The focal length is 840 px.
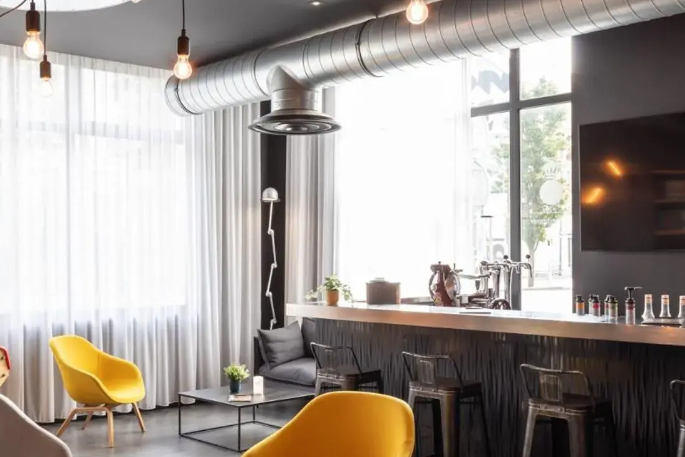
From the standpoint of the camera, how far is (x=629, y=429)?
13.7ft

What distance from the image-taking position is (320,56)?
6.24m

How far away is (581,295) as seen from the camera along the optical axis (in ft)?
21.6

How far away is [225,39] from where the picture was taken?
693cm

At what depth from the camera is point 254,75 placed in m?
6.80

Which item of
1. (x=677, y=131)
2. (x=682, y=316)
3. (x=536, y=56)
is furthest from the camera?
(x=536, y=56)

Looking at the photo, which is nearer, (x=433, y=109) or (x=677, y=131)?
(x=677, y=131)

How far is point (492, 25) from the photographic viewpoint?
5.24 m

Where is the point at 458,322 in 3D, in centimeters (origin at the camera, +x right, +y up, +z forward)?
(63, -52, 463)

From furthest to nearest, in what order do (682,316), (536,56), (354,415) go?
(536,56) → (682,316) → (354,415)

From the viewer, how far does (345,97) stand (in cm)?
889

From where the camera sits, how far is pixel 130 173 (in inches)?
297

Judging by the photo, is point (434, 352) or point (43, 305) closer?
point (434, 352)

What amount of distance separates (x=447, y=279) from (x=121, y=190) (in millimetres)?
3305

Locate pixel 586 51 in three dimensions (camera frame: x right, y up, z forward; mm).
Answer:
(1855, 1346, 6728)

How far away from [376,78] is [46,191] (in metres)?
2.95

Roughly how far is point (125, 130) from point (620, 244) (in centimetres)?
430

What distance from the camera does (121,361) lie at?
6738 millimetres

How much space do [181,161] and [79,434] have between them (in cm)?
280

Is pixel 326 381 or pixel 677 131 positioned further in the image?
pixel 677 131

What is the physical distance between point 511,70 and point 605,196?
1.75 meters

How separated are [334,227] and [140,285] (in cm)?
221

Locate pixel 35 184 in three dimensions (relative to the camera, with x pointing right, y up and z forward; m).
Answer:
(-2.59, 0.37, 6.89)
